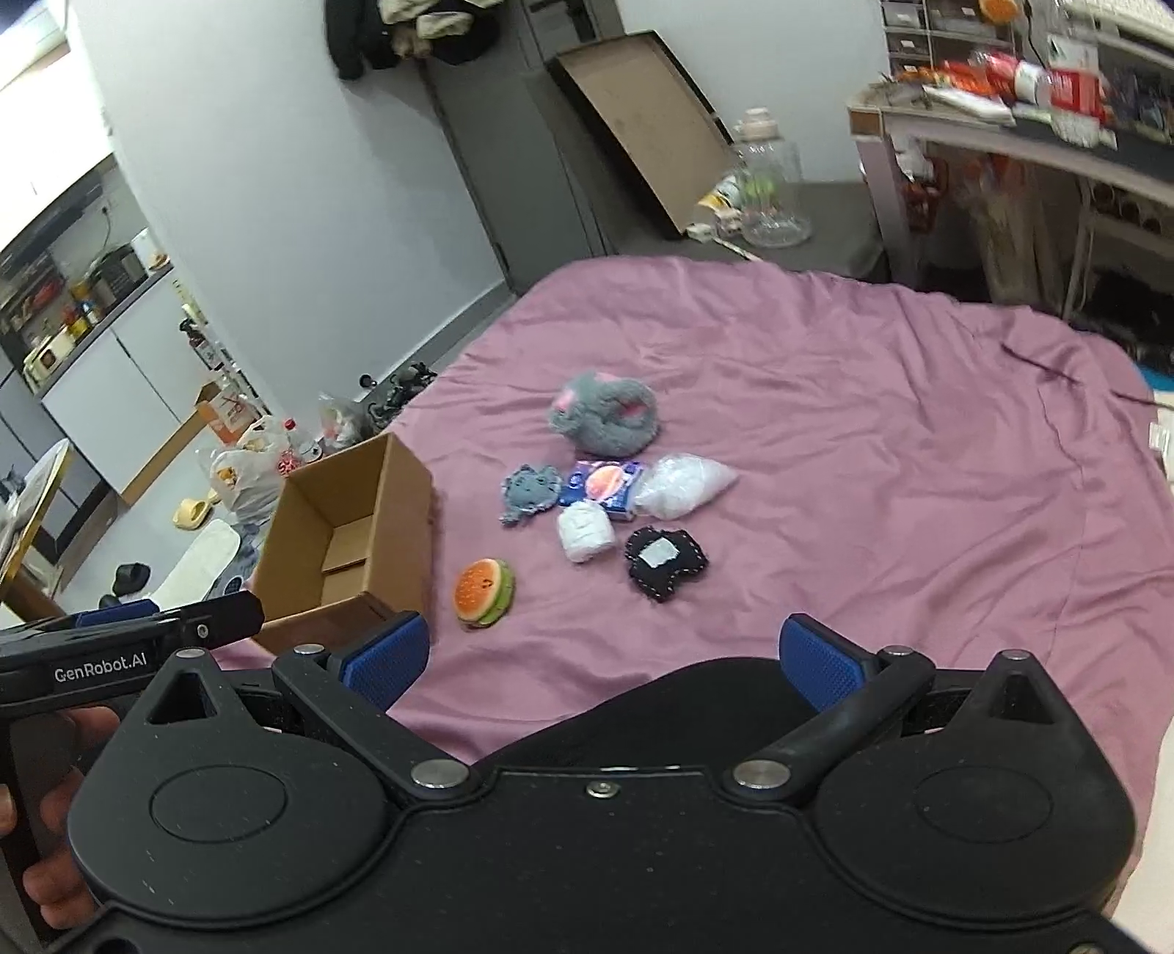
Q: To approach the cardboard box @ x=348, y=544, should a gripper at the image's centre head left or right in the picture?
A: left
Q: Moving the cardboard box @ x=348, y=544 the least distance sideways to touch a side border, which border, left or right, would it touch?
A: left
